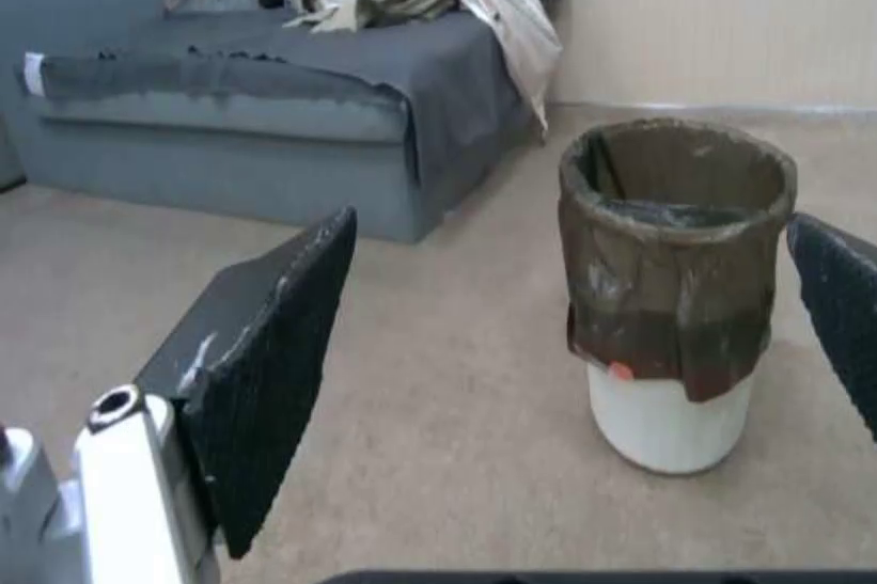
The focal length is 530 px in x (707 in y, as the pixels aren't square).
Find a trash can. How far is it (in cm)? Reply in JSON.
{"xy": [673, 287], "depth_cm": 49.7}
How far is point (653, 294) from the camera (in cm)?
50.6
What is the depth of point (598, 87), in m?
1.581
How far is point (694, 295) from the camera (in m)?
0.493
